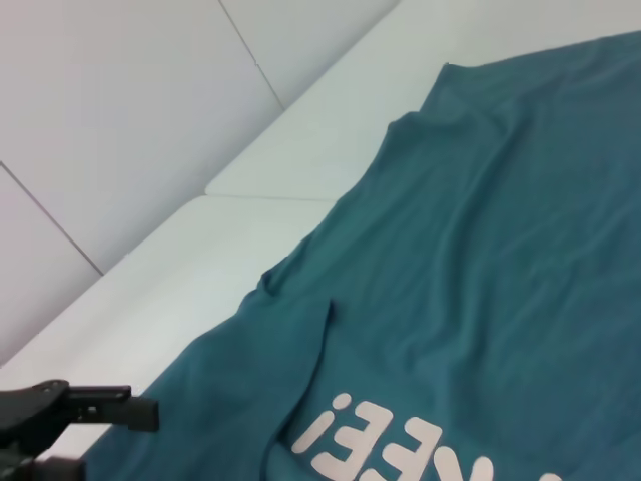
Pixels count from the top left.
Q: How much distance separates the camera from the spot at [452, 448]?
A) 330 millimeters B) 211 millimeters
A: A) 330 millimeters
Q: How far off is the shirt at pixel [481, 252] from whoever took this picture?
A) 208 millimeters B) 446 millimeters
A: B) 446 millimeters
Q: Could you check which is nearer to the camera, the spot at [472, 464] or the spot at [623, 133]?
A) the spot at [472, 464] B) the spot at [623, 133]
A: A) the spot at [472, 464]
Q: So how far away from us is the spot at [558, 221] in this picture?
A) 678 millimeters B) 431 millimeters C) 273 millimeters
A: B) 431 millimeters
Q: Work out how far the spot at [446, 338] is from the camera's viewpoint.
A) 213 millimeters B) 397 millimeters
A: B) 397 millimeters
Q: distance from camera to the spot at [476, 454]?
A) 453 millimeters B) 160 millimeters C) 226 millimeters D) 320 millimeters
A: D) 320 millimeters
